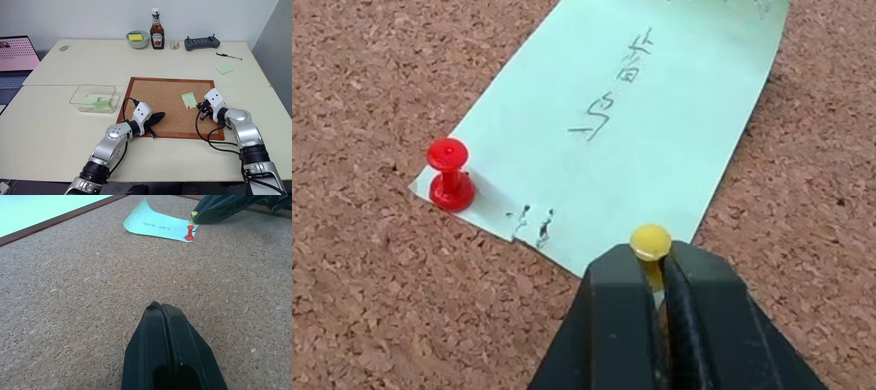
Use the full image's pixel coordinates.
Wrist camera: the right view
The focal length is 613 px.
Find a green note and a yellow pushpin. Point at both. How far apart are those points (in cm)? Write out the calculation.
Green note: pixel (635, 114), depth ≈ 12.8 cm
Yellow pushpin: pixel (650, 245), depth ≈ 9.6 cm
Gap in the image plane ≈ 2.6 cm
Depth gap = 12.8 − 9.6 = 3.2 cm
Straight-line distance = √(gap in the image plane² + depth gap²) = √(2.6² + 3.2²) = 4.1 cm
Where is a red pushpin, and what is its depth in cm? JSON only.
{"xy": [451, 169], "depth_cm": 10.2}
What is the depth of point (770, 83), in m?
0.138
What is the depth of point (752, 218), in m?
0.119
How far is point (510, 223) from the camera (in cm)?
11.1
